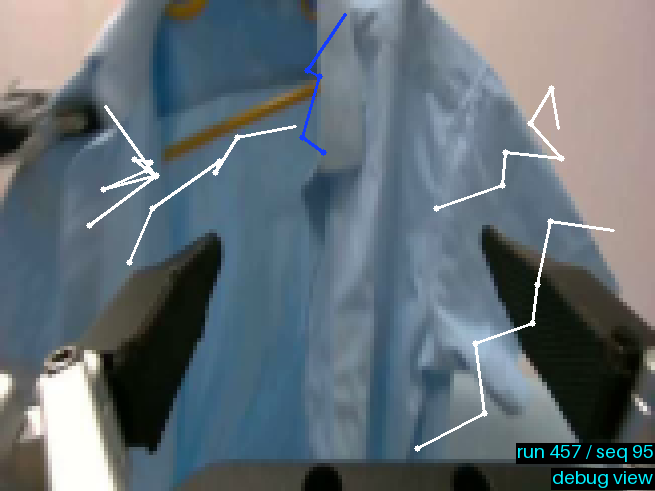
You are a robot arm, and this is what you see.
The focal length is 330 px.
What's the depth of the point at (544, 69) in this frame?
Somewhere near 21.7 in.

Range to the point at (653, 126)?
That's 19.4 in.

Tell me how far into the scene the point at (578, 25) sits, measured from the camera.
Roughly 21.1 in from the viewpoint.

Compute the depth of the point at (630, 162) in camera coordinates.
19.8 in, roughly.

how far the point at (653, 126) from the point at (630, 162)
It comes to 1.8 in.

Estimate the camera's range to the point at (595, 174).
I'd estimate 20.6 in.

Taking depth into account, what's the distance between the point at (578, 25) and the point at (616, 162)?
Best guess: 7.1 in.

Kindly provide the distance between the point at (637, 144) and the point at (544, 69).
It's about 6.3 in.

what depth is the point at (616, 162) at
Roughly 20.1 in from the viewpoint.

